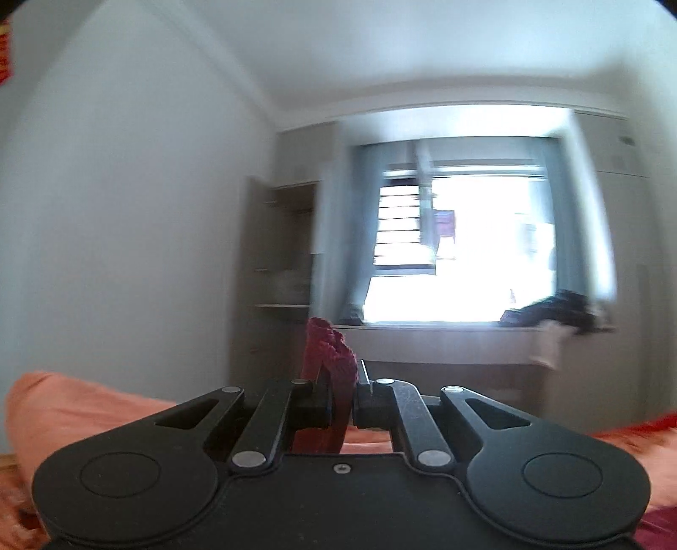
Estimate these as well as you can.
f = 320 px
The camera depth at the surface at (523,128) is 2.04 m.
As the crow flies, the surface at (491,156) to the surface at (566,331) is 1.64 m.
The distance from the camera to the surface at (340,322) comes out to 2.14 m.
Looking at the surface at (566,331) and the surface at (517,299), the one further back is the surface at (517,299).
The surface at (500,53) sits 1.49 m from the camera.
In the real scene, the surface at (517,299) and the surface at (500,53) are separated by 1.85 m, point to point.
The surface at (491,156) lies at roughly 2.31 m from the camera.
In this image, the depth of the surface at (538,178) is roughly 2.24 m.
